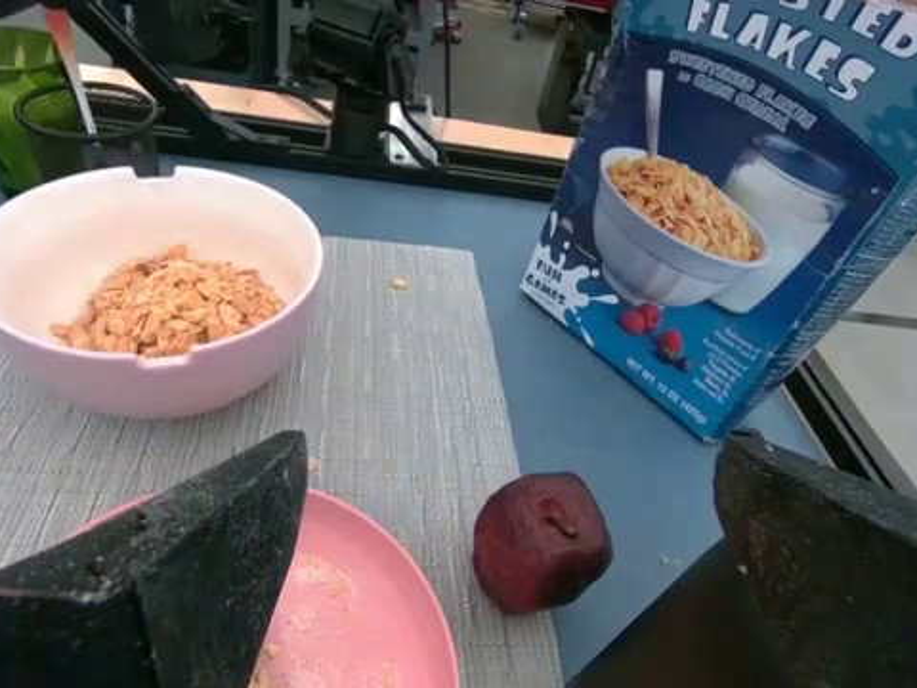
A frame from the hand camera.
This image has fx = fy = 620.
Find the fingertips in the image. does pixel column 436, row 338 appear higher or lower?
In the image, pixel column 436, row 338 appears higher than the fingertips.

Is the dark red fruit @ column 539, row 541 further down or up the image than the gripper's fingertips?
In the image, the dark red fruit @ column 539, row 541 appears further down.

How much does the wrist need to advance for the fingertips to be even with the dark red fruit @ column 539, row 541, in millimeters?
The dark red fruit @ column 539, row 541: 130 millimeters.

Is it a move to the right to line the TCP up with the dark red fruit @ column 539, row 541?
yep

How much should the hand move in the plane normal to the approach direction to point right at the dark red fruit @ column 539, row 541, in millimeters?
The gripper should go 31 millimeters right and 120 millimeters down.

